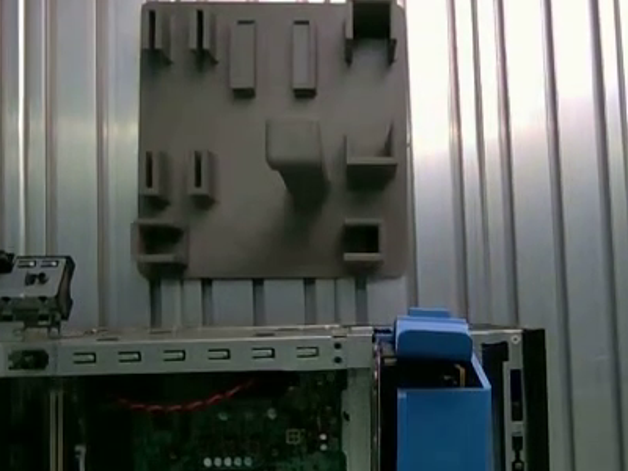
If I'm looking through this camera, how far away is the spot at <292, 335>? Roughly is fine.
~337 mm
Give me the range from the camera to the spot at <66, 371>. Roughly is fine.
~316 mm
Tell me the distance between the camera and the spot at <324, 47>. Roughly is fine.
~496 mm
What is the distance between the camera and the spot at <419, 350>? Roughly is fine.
~131 mm
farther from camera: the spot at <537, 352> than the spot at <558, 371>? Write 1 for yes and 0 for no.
0
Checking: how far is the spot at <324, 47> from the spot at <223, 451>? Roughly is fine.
~316 mm
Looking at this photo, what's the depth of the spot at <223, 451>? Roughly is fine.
~454 mm
